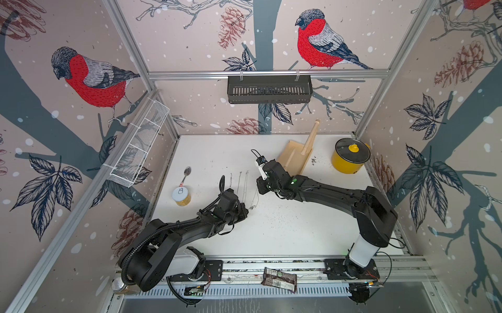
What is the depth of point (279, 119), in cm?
119.9
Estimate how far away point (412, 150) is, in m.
0.795
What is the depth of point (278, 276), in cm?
72.0
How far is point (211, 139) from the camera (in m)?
1.225
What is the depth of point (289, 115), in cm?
117.8
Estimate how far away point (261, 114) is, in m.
1.166
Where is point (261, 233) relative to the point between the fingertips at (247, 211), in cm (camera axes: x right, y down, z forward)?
6.8, 8.0, -5.2
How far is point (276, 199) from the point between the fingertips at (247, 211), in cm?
15.6
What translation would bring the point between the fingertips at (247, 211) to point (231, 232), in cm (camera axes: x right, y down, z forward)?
-5.4, 3.5, -14.3
